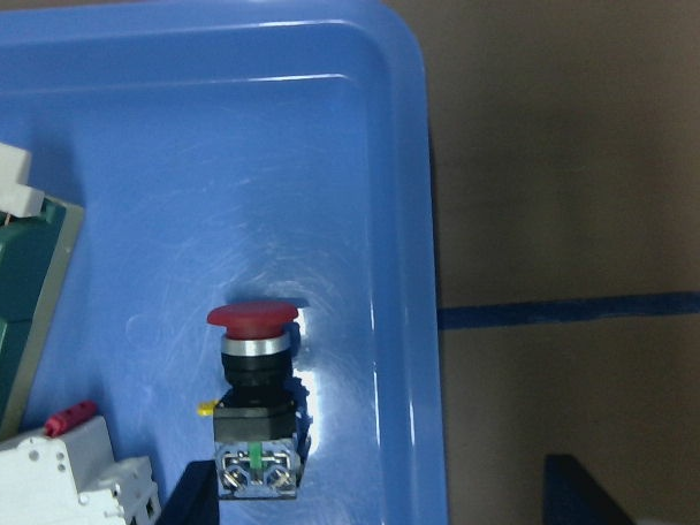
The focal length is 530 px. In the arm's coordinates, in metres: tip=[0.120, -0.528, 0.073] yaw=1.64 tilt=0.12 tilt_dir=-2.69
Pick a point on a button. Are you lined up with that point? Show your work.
Button: at (253, 393)
Going straight down, the gripper lands at: (370, 410)
Gap right in the picture: about -0.046 m
Gap up in the picture: about 0.012 m
Picture right, in the arm's axes = (cos(yaw), sin(yaw)) = (cos(1.64), sin(1.64)) = (-0.069, 0.998)
Picture up, in the arm's axes = (-sin(yaw), cos(yaw)) = (-0.998, -0.069)
Move = gap right * picture right + gap up * picture up = -0.046 * (-0.069, 0.998) + 0.012 * (-0.998, -0.069) = (-0.009, -0.047) m
Goal = tip + move = (0.120, -0.528) + (-0.009, -0.047) = (0.111, -0.575) m
Length of the move = sqrt((-0.009)^2 + (-0.047)^2) = 0.048 m
Lined up (within 0.02 m)? 0.048 >= 0.02, so no
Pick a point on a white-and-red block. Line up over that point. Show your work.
White-and-red block: at (56, 485)
Going straight down, the gripper lands at: (370, 410)
Gap right in the picture: about -0.120 m
Gap up in the picture: about -0.021 m
Picture right, in the arm's axes = (cos(yaw), sin(yaw)) = (cos(1.64), sin(1.64)) = (-0.069, 0.998)
Picture up, in the arm's axes = (-sin(yaw), cos(yaw)) = (-0.998, -0.069)
Move = gap right * picture right + gap up * picture up = -0.120 * (-0.069, 0.998) + (-0.021) * (-0.998, -0.069) = (0.029, -0.118) m
Goal = tip + move = (0.120, -0.528) + (0.029, -0.118) = (0.149, -0.646) m
Length of the move = sqrt(0.029^2 + (-0.118)^2) = 0.122 m
Lined up before moving (within 0.02 m)? 0.122 >= 0.02, so no
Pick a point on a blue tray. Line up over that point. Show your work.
Blue tray: at (418, 230)
Going straight down, the gripper lands at: (370, 410)
Gap right in the picture: about 0.018 m
Gap up in the picture: about 0.076 m
Picture right, in the arm's axes = (cos(yaw), sin(yaw)) = (cos(1.64), sin(1.64)) = (-0.069, 0.998)
Picture up, in the arm's axes = (-sin(yaw), cos(yaw)) = (-0.998, -0.069)
Move = gap right * picture right + gap up * picture up = 0.018 * (-0.069, 0.998) + 0.076 * (-0.998, -0.069) = (-0.077, 0.013) m
Goal = tip + move = (0.120, -0.528) + (-0.077, 0.013) = (0.043, -0.515) m
Length of the move = sqrt((-0.077)^2 + 0.013^2) = 0.078 m
Lined up before moving (within 0.02 m)? 0.078 >= 0.02, so no
